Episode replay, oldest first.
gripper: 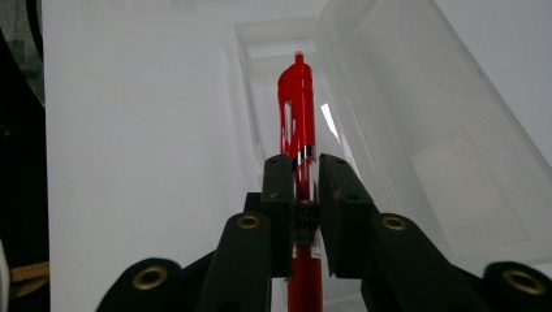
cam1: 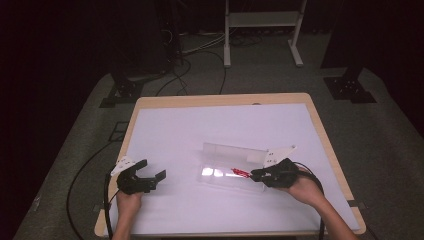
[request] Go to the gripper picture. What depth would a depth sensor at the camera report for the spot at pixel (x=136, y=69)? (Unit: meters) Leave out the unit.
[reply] 0.231
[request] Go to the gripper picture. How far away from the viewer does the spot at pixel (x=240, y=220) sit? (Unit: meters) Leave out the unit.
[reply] 0.069
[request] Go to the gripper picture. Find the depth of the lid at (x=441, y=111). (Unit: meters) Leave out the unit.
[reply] 0.144
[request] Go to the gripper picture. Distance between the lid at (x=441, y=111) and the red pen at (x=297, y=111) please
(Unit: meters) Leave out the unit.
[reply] 0.087
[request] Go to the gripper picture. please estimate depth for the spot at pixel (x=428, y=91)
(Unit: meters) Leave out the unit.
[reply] 0.154
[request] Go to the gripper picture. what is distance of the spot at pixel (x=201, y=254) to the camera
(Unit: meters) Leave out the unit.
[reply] 0.166
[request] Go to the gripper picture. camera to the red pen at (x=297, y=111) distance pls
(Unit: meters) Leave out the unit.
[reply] 0.104
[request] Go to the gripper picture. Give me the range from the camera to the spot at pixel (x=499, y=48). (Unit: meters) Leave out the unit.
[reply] 0.253
